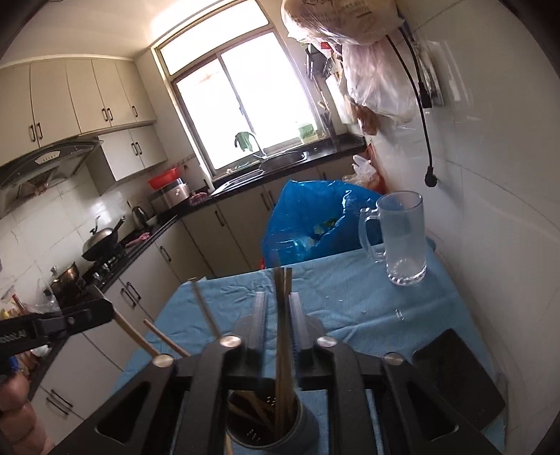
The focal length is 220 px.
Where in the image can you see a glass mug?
[404,241]

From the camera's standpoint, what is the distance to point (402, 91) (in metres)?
0.393

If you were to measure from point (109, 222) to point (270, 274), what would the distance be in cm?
169.7

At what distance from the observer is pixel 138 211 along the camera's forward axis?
1.647m

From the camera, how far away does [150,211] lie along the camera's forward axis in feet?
6.148

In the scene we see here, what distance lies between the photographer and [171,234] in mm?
1476

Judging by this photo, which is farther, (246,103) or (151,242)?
(246,103)

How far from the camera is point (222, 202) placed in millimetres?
1513

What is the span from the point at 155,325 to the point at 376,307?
0.546 m

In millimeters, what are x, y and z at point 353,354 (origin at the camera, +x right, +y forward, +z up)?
(27, 66, -45)

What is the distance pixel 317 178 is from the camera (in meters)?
1.350

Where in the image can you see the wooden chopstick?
(282, 316)

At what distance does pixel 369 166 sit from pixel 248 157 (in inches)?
50.58

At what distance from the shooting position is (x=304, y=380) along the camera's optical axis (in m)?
0.062

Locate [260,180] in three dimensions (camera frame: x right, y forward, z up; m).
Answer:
(-0.124, 1.408, 0.307)

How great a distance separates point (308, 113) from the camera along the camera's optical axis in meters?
1.732

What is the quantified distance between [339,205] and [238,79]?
1.676 m

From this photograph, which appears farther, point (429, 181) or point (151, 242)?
point (151, 242)

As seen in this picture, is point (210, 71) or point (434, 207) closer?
point (434, 207)
